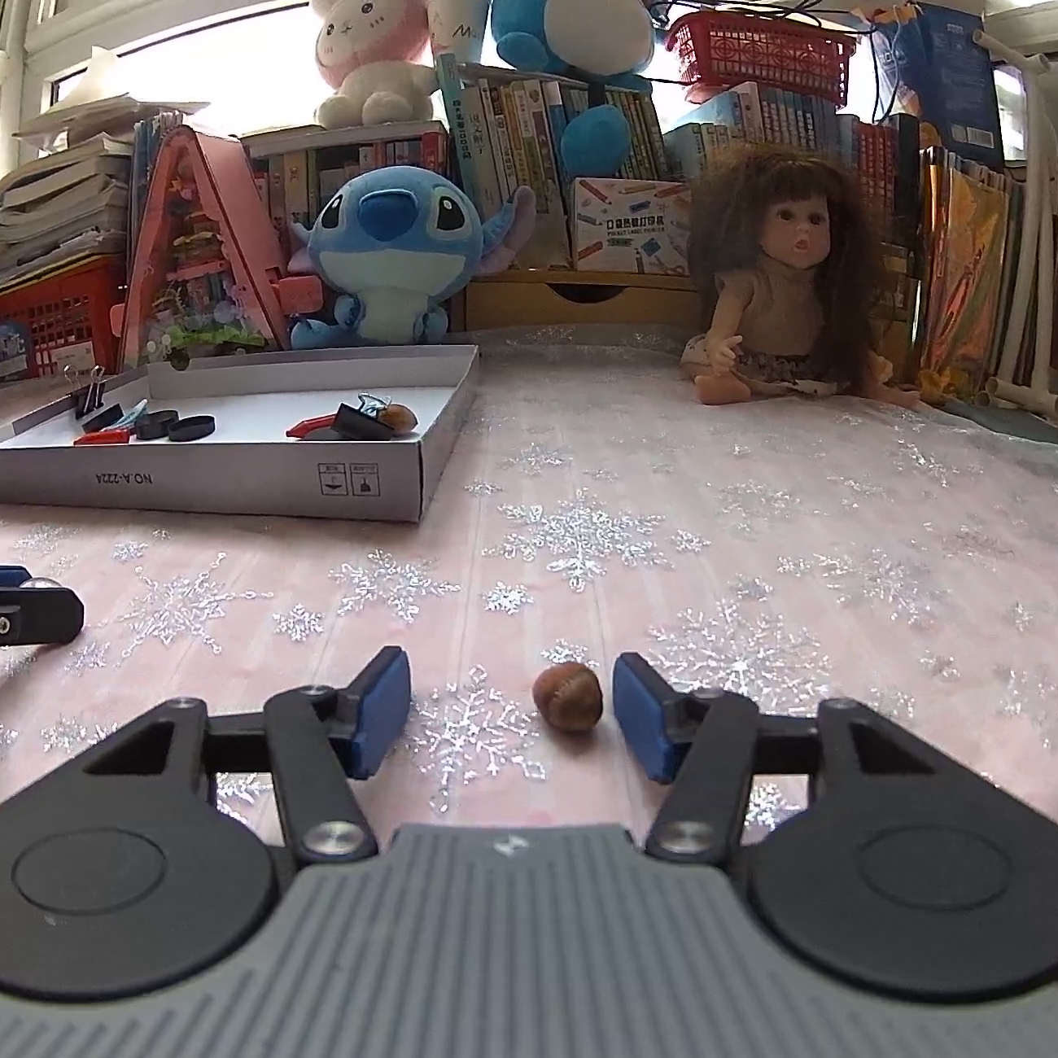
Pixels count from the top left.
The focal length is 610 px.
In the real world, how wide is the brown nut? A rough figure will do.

Roughly 2 cm

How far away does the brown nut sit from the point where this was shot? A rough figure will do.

Roughly 15 cm

